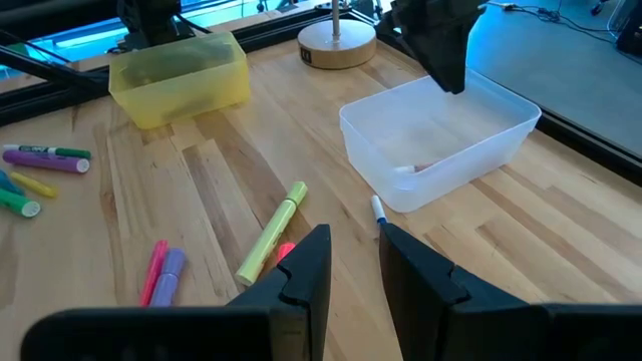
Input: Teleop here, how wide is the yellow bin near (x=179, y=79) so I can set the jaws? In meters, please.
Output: About 0.179 m
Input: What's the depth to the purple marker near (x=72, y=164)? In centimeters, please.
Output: About 40.3 cm
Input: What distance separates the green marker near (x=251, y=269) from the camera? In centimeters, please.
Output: About 28.6 cm
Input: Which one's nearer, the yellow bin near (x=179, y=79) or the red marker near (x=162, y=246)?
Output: The red marker
